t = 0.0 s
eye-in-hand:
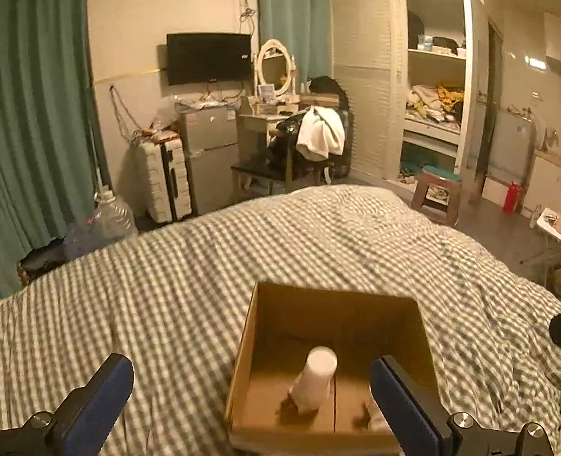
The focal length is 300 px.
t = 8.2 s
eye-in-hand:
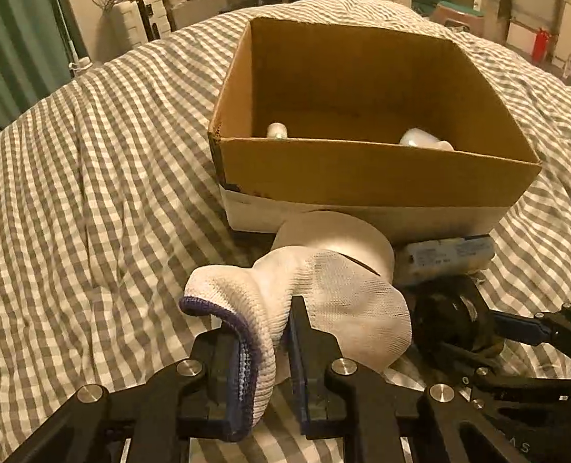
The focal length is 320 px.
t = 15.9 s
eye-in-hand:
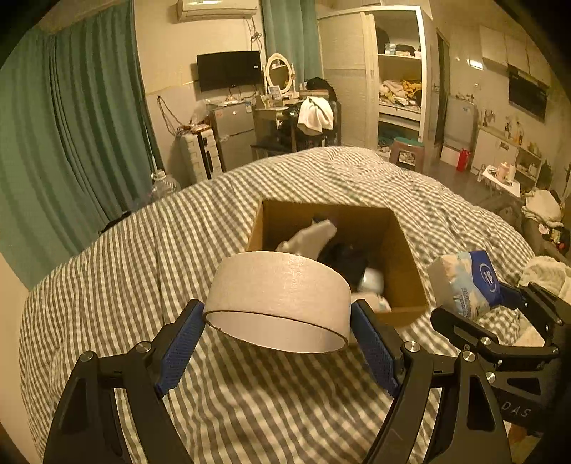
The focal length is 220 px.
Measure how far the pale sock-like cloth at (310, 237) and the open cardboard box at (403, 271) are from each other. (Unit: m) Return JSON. {"answer_m": 0.14}
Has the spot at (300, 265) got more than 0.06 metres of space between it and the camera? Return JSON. {"answer": true}
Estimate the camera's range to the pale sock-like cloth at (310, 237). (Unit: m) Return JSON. {"answer_m": 0.31}
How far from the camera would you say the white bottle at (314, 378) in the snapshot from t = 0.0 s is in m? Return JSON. {"answer_m": 0.28}
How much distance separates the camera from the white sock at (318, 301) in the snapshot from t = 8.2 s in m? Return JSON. {"answer_m": 0.13}
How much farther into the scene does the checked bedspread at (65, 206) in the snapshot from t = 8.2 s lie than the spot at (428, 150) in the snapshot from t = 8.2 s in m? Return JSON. {"answer_m": 0.14}
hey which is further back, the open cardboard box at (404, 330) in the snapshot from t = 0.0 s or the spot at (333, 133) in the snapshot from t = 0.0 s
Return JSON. {"answer": "spot at (333, 133) in the snapshot from t = 0.0 s"}
